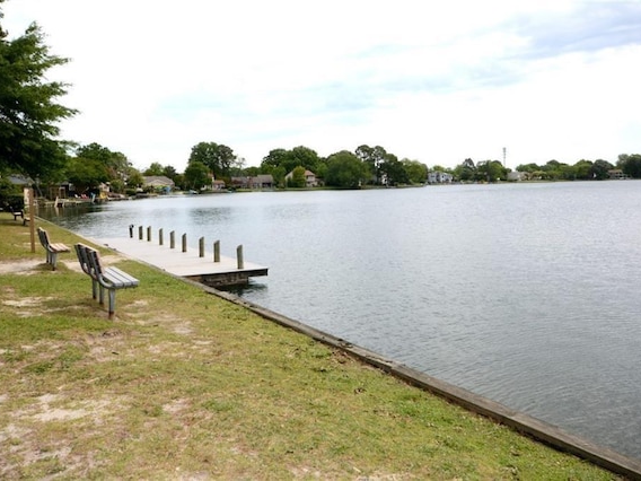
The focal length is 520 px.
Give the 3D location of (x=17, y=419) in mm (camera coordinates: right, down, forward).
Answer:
(-2634, 1555, 4450)

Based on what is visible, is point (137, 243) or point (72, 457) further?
point (137, 243)

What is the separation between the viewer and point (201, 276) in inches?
640

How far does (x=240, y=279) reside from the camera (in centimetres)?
1716

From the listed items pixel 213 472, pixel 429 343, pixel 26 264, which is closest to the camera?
pixel 213 472

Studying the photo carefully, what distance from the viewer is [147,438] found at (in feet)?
13.7

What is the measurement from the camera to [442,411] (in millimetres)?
5496

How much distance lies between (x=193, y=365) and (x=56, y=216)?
52.9 meters

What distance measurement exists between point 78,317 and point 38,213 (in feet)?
175

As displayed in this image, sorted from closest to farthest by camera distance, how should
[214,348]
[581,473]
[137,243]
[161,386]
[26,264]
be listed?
[581,473]
[161,386]
[214,348]
[26,264]
[137,243]

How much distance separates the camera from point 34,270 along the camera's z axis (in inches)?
492

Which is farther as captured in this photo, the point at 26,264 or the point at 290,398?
the point at 26,264

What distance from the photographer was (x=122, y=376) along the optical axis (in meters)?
5.59

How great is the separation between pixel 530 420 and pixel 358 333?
22.0 ft

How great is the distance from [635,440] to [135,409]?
6384mm

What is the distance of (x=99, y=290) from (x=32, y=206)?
357 inches

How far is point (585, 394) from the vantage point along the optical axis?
335 inches

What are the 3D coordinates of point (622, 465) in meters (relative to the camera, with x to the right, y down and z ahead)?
(2.61, 1.95, 4.53)

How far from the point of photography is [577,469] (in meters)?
4.52

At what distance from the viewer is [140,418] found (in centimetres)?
455

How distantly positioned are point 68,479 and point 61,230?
85.9 feet

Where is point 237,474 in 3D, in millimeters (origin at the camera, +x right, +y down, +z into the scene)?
(-600, 1693, 3730)

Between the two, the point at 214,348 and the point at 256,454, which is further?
the point at 214,348
